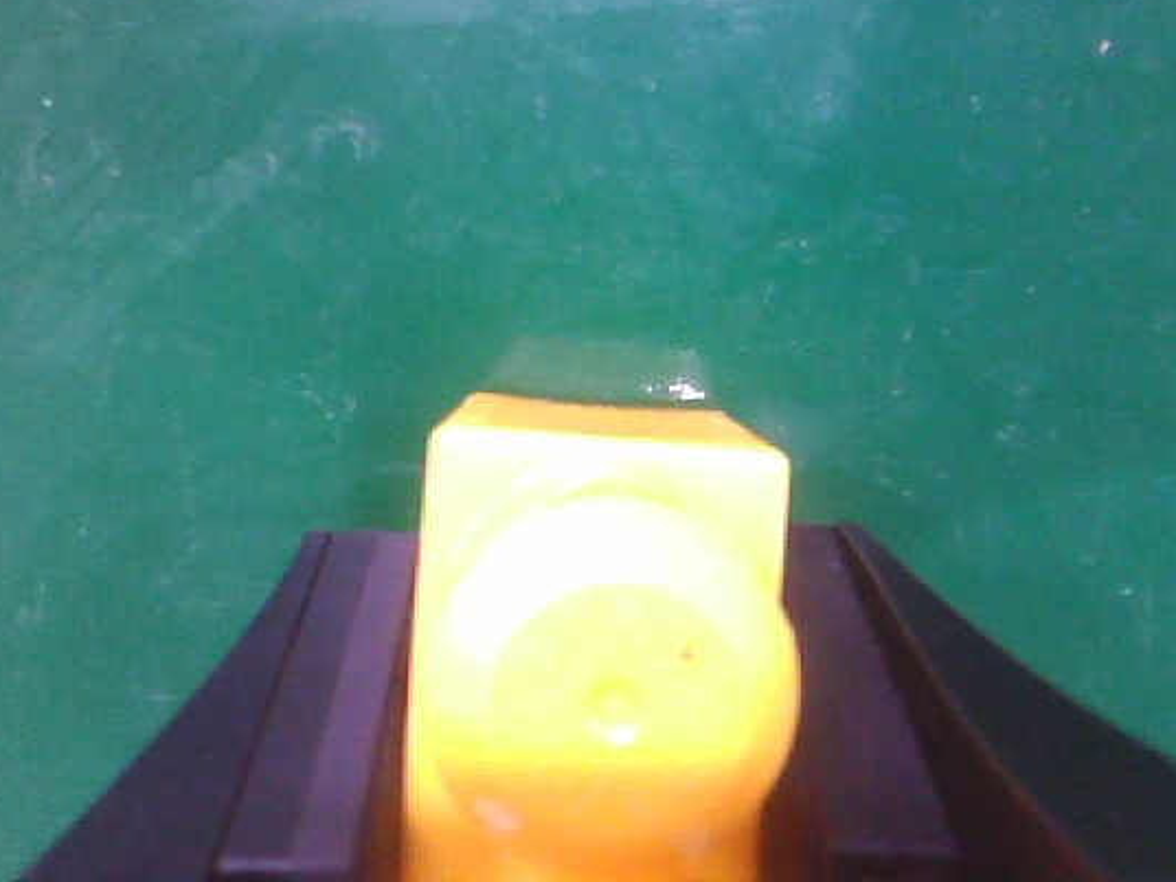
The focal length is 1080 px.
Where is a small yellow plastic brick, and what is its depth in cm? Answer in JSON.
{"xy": [604, 707], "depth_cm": 8.7}
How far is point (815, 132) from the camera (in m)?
0.140
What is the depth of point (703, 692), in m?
0.086
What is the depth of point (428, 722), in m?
0.090
